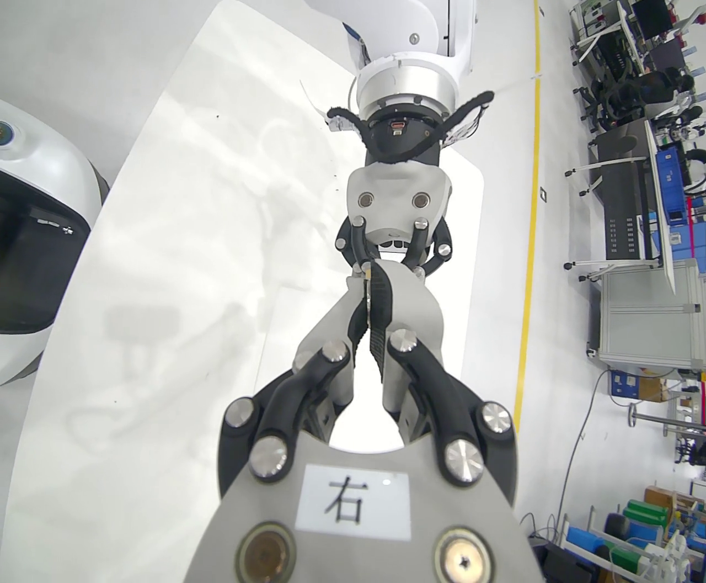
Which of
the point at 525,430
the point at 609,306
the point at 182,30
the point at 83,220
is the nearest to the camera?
the point at 83,220

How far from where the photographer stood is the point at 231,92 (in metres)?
0.358

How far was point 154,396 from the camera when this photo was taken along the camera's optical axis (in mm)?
283

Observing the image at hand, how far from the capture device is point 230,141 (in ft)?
1.151

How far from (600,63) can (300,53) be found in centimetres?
564.3

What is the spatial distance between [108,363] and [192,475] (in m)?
0.163

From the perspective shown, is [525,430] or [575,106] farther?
[575,106]

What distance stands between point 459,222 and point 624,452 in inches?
176.40

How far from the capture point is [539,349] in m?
2.013

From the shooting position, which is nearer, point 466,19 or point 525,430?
point 466,19

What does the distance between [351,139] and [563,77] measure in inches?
169.99

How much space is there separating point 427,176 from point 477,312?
1690 millimetres

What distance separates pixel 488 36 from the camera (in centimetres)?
220.7

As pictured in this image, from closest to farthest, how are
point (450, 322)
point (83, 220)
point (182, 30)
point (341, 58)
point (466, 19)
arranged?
point (466, 19)
point (450, 322)
point (83, 220)
point (182, 30)
point (341, 58)

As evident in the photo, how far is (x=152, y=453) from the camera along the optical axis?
275 millimetres

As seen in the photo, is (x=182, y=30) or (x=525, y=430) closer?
(x=182, y=30)

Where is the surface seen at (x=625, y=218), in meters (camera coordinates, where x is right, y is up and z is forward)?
(2.376, 0.530, 2.193)

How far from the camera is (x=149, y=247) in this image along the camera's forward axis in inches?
11.63

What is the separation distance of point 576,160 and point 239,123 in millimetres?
3816

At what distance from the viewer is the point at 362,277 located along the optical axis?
0.183 meters

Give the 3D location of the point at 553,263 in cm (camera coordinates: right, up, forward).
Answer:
(173.8, 12.8, 228.0)

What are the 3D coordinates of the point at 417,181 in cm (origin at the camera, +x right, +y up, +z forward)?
(4.1, 6.6, 18.0)

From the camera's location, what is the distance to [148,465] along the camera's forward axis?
0.890 feet
